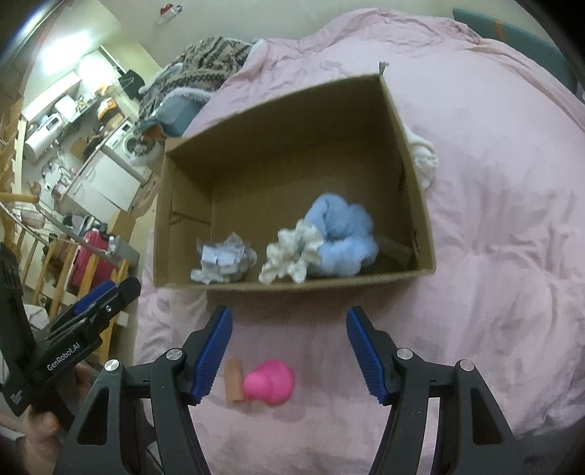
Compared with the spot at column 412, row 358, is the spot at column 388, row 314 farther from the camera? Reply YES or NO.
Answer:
YES
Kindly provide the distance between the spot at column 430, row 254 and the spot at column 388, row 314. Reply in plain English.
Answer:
Looks like 0.085 m.
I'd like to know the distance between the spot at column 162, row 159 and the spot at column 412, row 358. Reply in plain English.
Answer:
0.993 m or so.
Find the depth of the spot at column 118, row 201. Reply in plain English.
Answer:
It's about 1.998 m away.
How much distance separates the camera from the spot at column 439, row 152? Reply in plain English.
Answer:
Around 0.247 m.
